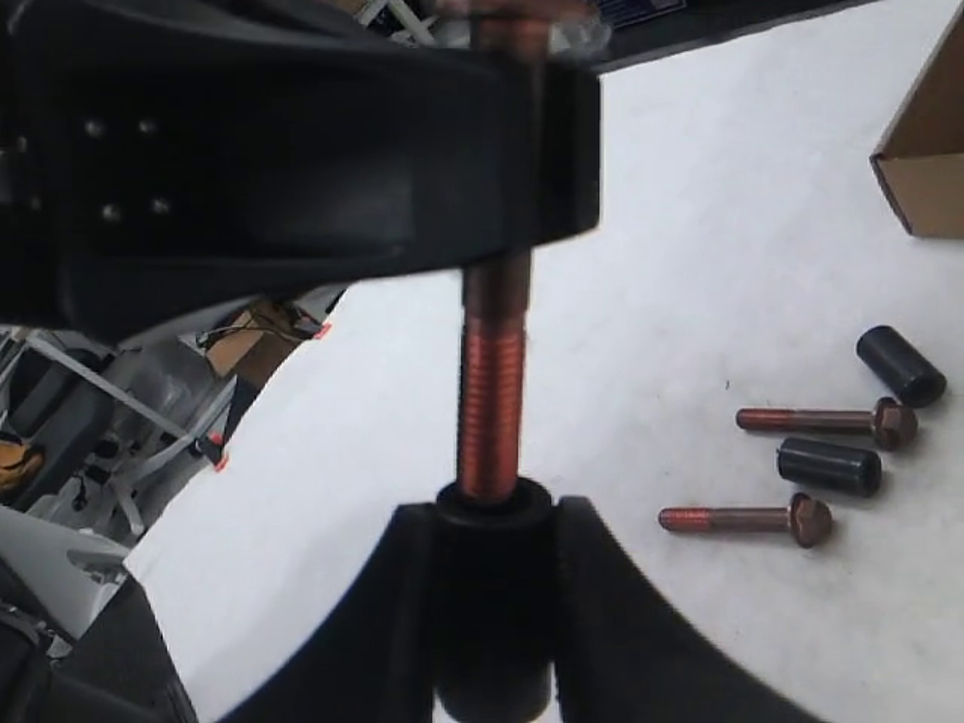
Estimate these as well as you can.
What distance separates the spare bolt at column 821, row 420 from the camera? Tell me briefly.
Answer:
Approximately 32.0 centimeters.
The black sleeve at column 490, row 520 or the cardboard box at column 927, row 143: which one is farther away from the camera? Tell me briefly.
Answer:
The cardboard box is the farther one.
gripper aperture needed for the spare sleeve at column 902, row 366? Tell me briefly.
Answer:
Approximately 1.9 centimeters.
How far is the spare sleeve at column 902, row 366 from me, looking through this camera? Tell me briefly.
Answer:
Roughly 30.2 centimeters.
